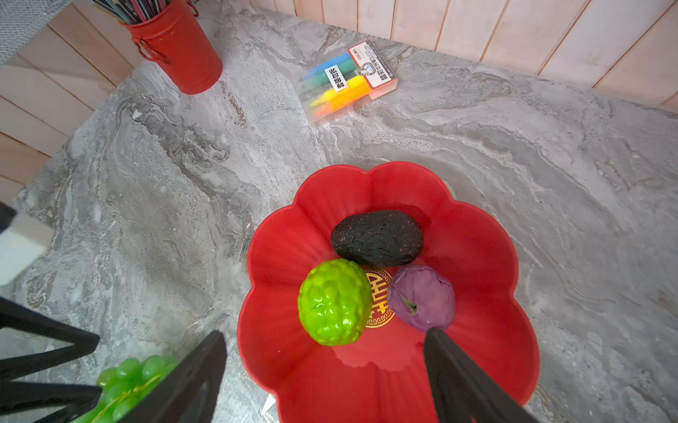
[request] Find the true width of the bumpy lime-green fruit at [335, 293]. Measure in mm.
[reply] around 65 mm
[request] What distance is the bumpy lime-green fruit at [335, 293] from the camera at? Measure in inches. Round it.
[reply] around 8 in
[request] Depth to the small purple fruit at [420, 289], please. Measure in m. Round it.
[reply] around 0.20 m
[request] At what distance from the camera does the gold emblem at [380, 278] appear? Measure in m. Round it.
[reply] around 0.26 m
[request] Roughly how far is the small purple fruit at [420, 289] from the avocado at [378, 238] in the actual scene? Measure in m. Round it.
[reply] around 0.06 m
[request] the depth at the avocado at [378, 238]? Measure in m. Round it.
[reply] around 0.23 m
